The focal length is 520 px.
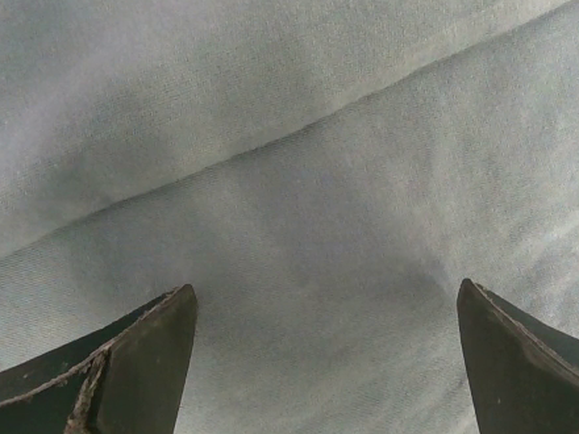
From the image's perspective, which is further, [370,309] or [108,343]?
[370,309]

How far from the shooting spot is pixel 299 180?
0.15 meters

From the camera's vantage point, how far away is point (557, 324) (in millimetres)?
166

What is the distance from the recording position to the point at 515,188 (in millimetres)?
155

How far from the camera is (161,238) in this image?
0.512 ft

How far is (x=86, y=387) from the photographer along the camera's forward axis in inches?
3.37

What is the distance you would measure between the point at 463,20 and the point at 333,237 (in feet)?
0.24

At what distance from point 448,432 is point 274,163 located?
11.2cm

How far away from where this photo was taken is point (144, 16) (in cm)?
14.2

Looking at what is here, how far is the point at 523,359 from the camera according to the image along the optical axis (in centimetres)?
9.5

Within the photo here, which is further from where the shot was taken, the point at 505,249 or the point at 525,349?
the point at 505,249

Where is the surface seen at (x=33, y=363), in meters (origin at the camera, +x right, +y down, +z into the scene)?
(-0.045, 0.026, 0.093)

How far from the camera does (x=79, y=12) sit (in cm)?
14.1

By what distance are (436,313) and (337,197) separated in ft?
0.17

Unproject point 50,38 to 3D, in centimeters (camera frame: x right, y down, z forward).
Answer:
(-6.3, -4.7, 14.3)

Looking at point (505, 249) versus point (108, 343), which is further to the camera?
point (505, 249)

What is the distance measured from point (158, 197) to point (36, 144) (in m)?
0.04

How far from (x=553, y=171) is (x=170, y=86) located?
0.383ft

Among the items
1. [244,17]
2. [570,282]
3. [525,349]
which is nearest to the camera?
[525,349]

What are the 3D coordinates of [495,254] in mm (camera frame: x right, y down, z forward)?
(66, 12, 160)

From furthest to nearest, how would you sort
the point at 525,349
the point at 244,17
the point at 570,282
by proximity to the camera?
the point at 570,282 > the point at 244,17 > the point at 525,349

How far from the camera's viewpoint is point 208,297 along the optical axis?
161 mm
